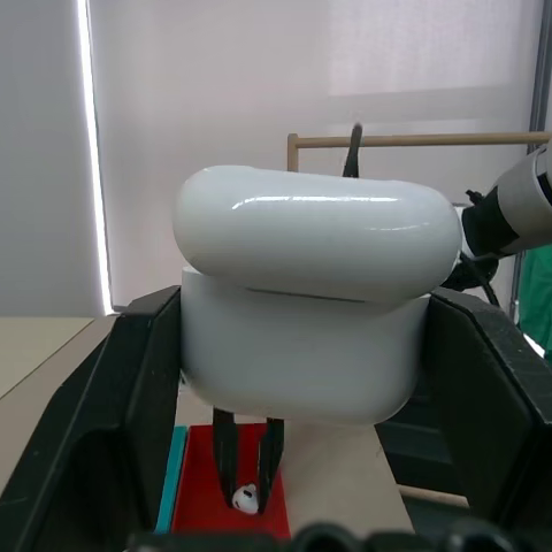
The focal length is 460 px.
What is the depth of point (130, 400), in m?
0.064
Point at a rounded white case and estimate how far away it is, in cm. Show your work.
Position in the image: (306, 312)
Edge pixels: (182, 285), (425, 308)
Apparent size = sqrt((425 - 182)^2 + (308 - 285)^2) = 244 px
True size: about 5.0 cm
Depth = focal length * true size / apparent size = 460 * 5.0 / 244 = 9.4 cm
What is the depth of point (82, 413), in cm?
6.3
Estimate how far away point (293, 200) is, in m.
0.077
